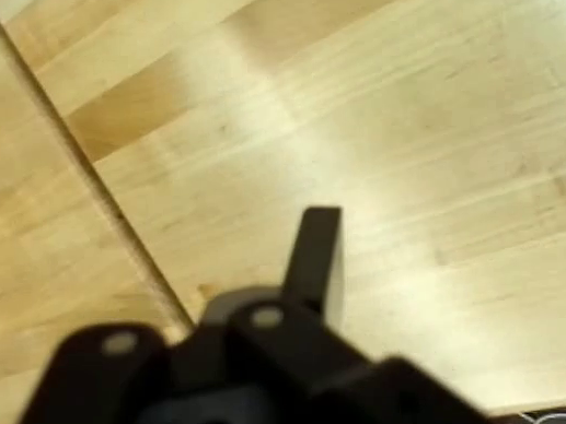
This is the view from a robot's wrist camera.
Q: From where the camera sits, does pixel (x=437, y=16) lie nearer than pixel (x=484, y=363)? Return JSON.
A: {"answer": true}
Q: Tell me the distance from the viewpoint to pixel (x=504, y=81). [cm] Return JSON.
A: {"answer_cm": 27.2}
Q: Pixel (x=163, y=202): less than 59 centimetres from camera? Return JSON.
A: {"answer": true}
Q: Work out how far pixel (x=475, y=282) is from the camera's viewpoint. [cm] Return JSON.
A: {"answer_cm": 32.3}
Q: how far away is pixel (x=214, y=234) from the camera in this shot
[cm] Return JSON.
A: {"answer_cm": 39.7}
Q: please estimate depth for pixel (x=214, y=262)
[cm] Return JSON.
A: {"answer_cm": 40.7}
